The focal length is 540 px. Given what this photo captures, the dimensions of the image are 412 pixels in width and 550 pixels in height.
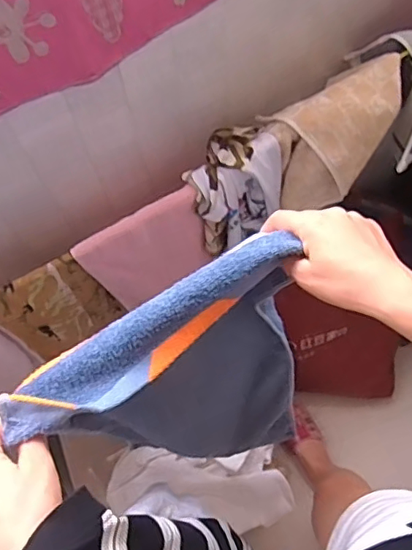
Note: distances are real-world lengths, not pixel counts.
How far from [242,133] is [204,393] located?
0.37m

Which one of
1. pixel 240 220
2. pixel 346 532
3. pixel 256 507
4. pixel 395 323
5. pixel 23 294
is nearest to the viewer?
pixel 395 323

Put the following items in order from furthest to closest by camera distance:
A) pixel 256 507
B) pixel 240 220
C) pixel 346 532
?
pixel 256 507 → pixel 240 220 → pixel 346 532

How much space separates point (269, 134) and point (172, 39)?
0.19 meters

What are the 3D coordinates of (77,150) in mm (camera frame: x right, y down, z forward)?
(-175, -170, 731)

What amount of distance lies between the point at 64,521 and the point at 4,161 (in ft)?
1.65

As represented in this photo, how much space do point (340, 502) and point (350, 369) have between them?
50.2 cm

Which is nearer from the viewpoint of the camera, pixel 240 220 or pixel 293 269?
pixel 293 269

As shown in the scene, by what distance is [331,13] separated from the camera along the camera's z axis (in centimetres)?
76.3

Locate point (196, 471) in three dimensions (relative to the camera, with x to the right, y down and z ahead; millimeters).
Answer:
(-19, 374, 1025)

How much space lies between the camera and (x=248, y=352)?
720mm

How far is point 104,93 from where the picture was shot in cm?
66.6

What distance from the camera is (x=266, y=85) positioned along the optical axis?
0.83m

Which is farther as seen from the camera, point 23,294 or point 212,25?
point 23,294

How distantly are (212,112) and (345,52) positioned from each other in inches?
9.58

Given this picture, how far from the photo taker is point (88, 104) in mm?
670

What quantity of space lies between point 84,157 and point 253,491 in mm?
704

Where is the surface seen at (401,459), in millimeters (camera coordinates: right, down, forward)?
(343, 324, 951)

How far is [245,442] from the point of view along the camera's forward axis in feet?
3.11

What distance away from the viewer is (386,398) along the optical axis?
4.325ft

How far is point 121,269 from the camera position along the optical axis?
82.3 centimetres

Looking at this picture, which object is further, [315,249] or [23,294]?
[23,294]

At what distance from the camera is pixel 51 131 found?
0.68m
